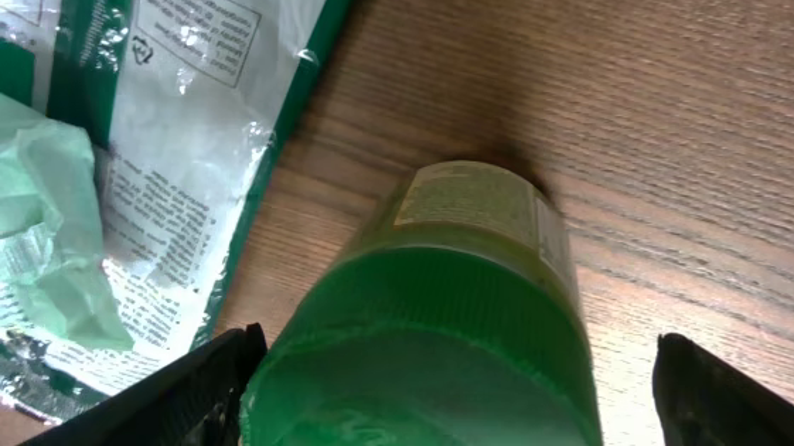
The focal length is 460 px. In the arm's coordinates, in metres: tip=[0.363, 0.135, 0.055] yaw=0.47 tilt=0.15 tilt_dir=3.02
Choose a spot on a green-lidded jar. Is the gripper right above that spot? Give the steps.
Green-lidded jar: at (429, 354)
Spot straight below the gripper: (474, 229)
Offset right in the picture ~ 0.001 m
Offset up in the picture ~ 0.019 m (measured in the arm's xy plane; from this camera angle, the point appears below the landing spot)
Picture right, in the arm's axes = (cos(yaw), sin(yaw)) = (cos(0.47), sin(0.47)) = (0.892, 0.453)
Picture up, in the arm's axes = (-sin(yaw), cos(yaw)) = (-0.453, 0.892)
Move = offset right * picture right + offset up * picture up = 0.001 * (0.892, 0.453) + 0.019 * (-0.453, 0.892) = (-0.008, 0.017) m
New position = tip + move = (0.363, 0.135) + (-0.008, 0.017) = (0.355, 0.152) m
Length of the move = sqrt((-0.008)**2 + 0.017**2) = 0.019 m
Lined up (within 0.02 m)? 0.019 < 0.02, so yes
